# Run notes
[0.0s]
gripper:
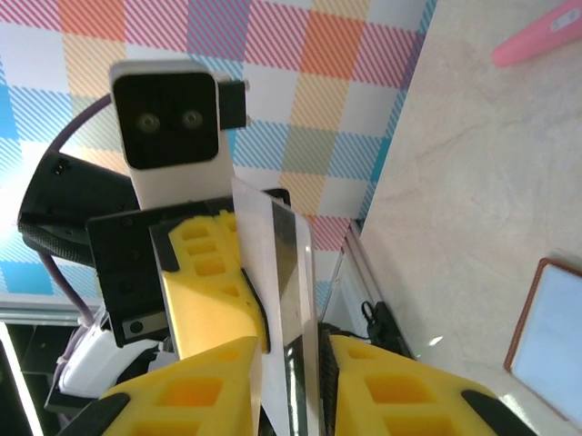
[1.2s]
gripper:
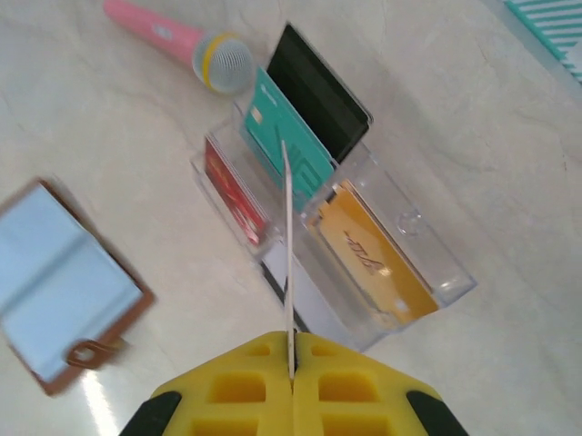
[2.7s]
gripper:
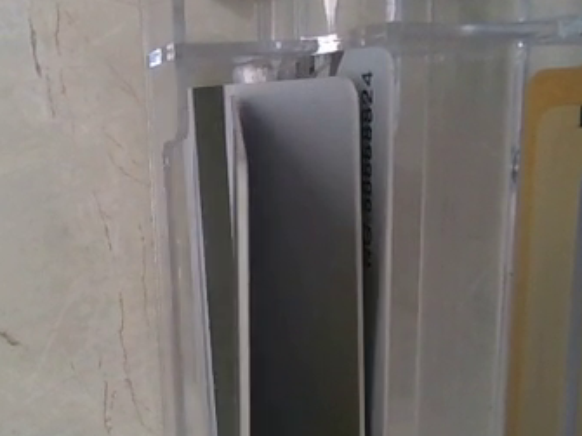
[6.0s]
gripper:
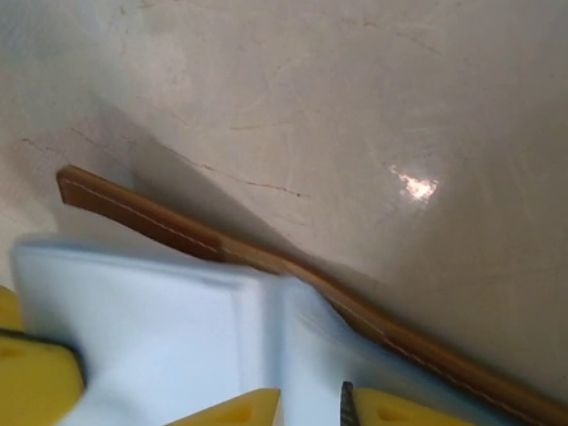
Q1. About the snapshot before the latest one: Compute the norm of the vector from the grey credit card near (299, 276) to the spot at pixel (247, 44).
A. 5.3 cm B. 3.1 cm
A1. A. 5.3 cm

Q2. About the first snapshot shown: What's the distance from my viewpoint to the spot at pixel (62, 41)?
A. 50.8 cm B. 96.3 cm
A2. A. 50.8 cm

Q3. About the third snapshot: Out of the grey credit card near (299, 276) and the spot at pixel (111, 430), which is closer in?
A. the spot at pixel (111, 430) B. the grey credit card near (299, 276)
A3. B. the grey credit card near (299, 276)

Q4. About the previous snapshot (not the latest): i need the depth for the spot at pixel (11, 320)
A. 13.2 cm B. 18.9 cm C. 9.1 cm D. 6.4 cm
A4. A. 13.2 cm

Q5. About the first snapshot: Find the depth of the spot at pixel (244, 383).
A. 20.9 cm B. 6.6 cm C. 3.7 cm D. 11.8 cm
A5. B. 6.6 cm

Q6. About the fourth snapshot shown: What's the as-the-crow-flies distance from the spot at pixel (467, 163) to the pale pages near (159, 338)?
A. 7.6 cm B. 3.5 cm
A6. A. 7.6 cm

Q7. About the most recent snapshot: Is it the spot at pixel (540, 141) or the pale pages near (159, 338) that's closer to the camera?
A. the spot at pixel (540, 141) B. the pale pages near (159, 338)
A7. A. the spot at pixel (540, 141)

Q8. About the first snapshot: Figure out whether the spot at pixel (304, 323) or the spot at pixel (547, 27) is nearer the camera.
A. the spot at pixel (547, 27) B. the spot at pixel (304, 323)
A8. B. the spot at pixel (304, 323)

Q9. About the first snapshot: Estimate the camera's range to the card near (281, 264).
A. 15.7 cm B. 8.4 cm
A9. B. 8.4 cm

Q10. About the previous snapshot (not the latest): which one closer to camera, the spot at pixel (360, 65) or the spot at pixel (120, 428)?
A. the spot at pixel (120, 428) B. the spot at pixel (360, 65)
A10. B. the spot at pixel (360, 65)

